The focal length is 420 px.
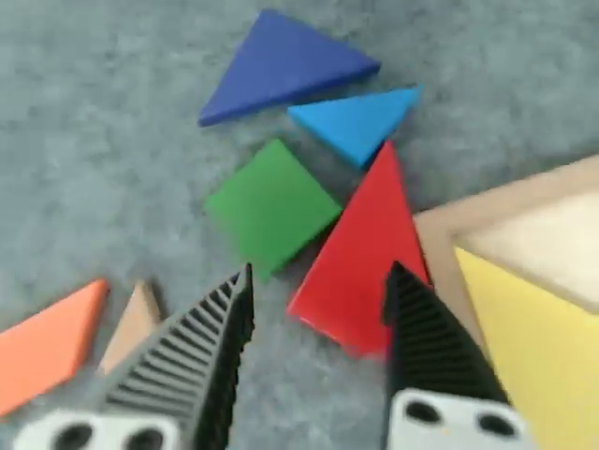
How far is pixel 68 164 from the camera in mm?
163

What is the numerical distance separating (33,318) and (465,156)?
167mm

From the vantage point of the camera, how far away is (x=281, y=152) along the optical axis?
5.87 inches

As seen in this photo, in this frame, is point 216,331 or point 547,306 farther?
point 547,306

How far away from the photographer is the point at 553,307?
14.0 cm

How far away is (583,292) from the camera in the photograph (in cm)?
14.7

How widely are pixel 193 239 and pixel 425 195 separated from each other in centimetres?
8.8

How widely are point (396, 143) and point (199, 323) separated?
9.9cm

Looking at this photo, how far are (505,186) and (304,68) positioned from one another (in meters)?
0.081

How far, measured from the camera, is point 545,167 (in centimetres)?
15.3

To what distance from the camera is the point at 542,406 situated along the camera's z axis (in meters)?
0.139

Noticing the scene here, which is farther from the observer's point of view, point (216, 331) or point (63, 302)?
point (63, 302)

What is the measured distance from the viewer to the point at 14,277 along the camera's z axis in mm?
161

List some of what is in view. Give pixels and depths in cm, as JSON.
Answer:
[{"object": "light blue triangle", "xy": [357, 121], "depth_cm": 14.8}, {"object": "green square", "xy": [272, 205], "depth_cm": 14.8}, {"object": "orange parallelogram", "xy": [47, 342], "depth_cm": 15.1}, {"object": "small tan triangle", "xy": [132, 323], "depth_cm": 14.8}, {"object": "red triangle", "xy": [360, 254], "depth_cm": 14.4}, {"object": "dark blue triangle", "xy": [282, 66], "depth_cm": 15.2}]

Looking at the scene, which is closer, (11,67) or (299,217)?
(299,217)

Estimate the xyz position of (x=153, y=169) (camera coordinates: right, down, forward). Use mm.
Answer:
(-55, -22, 161)

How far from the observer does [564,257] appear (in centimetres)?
14.8

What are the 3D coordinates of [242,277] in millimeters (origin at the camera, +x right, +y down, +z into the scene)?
(-15, 14, 116)
